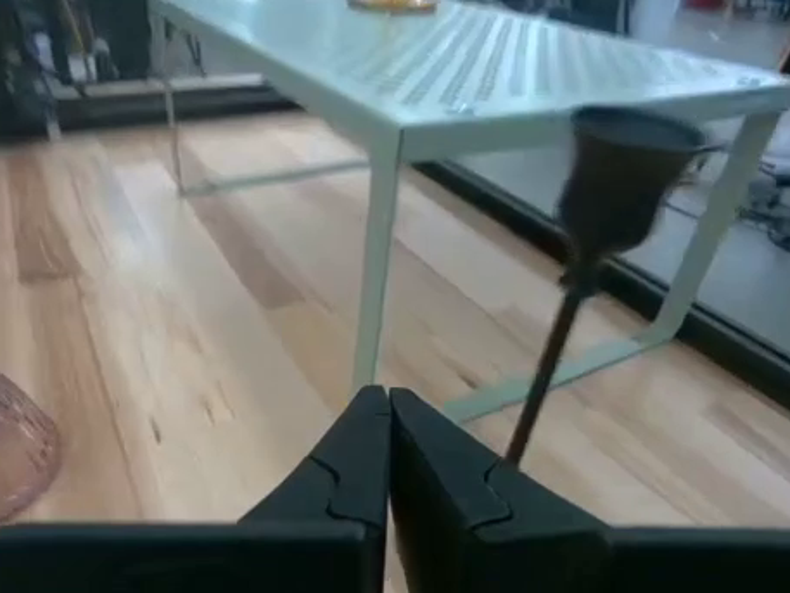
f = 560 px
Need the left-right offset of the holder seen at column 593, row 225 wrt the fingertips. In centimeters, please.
5.5 to the right

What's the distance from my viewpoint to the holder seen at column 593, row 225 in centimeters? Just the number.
14.1

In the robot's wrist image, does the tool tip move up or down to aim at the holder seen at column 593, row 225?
up

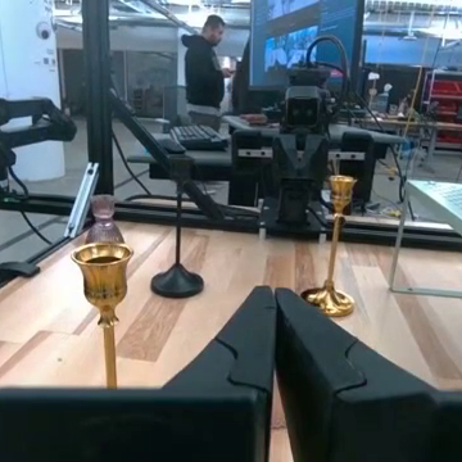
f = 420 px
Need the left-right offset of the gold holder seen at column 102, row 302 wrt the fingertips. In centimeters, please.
8.4 to the left

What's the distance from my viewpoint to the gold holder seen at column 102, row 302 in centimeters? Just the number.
23.1

